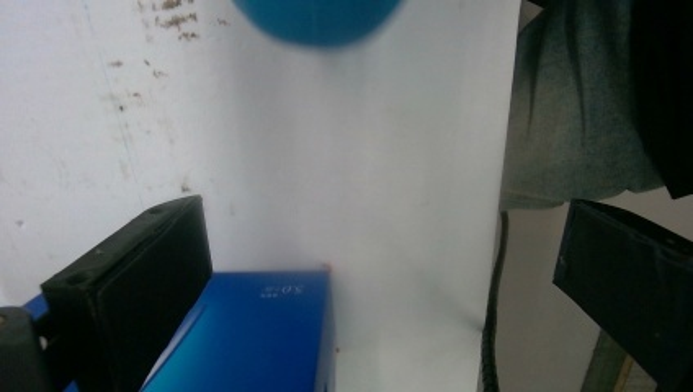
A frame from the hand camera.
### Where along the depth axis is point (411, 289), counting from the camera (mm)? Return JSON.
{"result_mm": 322}

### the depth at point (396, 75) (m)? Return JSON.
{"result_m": 0.258}

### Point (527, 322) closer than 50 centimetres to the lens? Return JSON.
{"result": false}

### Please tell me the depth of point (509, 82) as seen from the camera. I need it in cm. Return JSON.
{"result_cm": 25.8}

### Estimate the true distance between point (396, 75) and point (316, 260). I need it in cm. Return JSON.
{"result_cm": 16.6}

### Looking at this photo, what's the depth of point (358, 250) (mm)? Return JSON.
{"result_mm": 308}

